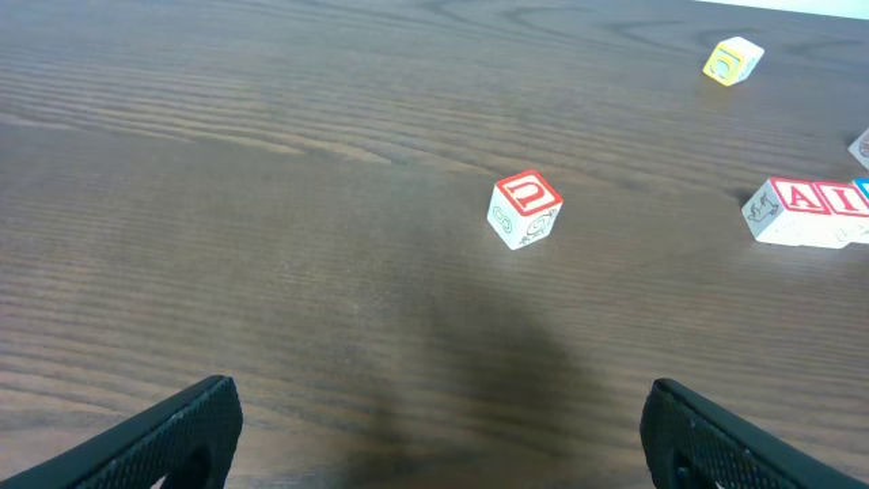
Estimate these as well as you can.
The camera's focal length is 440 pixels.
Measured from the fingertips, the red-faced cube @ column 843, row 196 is 32 centimeters away.
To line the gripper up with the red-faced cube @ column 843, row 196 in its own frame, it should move 26 centimeters right and 2 centimeters down.
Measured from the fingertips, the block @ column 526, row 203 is 17 centimeters away.
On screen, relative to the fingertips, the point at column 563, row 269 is higher.
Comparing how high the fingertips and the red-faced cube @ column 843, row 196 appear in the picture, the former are lower.
